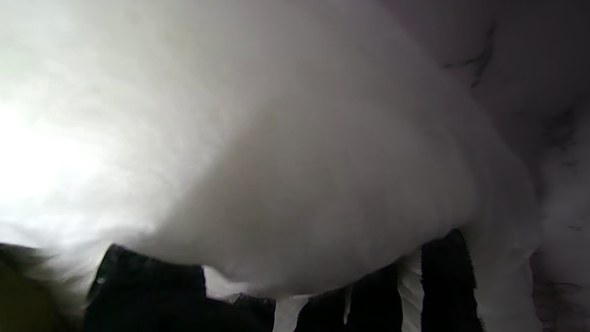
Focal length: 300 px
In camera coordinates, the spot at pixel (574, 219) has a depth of 126 mm.
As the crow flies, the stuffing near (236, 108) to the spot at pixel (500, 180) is 94 mm.
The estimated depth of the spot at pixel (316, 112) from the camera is 88 mm.
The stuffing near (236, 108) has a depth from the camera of 84 mm.
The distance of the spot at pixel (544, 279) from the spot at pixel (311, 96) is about 176 mm.
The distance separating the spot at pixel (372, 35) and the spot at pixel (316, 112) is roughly 29 mm.
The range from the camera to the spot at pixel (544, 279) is 160 mm.
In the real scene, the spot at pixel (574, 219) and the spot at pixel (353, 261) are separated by 113 mm, point to point.
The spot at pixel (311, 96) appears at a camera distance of 88 mm.
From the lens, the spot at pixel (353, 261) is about 89 mm away.
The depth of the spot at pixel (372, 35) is 91 mm.
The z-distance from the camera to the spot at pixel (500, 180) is 103 mm.
